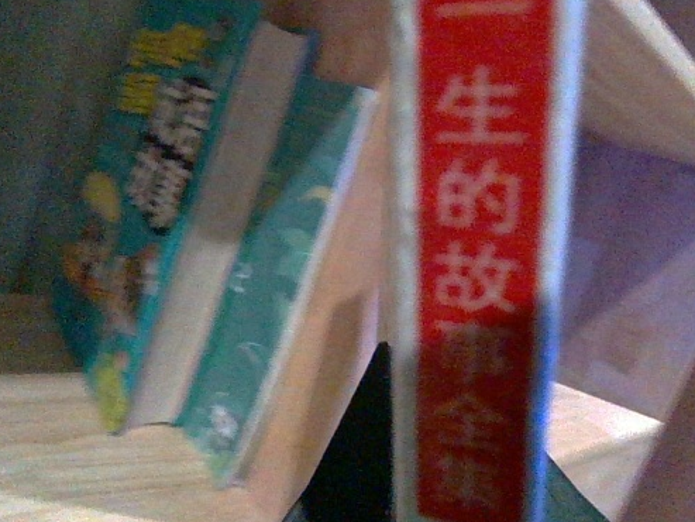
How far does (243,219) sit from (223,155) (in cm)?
3.9

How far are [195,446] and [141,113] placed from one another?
0.674 feet

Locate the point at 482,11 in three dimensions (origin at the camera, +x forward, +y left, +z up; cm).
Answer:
(4.5, -1.1, 2.1)

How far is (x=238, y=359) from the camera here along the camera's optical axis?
1.022 ft

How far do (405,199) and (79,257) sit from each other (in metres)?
0.392

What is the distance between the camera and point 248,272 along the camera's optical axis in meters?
0.313

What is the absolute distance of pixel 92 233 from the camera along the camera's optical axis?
38.4 centimetres

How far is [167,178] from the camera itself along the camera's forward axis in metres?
0.315

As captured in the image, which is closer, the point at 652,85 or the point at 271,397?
the point at 271,397

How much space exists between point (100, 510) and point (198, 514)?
4.5 centimetres

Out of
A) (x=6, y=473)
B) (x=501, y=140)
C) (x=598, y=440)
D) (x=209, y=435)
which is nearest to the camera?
(x=501, y=140)

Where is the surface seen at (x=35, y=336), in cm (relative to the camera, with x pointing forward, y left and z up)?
(39.1, 21.3, -5.1)

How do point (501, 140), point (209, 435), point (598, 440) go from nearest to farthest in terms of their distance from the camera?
point (501, 140) → point (209, 435) → point (598, 440)

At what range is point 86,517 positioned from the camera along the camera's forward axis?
0.258 meters

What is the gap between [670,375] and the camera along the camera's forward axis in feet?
2.229

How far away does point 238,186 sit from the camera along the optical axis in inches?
12.05

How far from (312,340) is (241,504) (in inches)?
3.77

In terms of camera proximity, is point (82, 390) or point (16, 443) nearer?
point (16, 443)

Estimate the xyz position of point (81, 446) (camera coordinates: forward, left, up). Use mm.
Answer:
(300, 139, -97)

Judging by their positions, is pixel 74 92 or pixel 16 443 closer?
pixel 16 443

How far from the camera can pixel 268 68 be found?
0.290 metres

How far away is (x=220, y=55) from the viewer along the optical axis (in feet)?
0.964

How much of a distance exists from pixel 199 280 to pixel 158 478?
0.105 metres
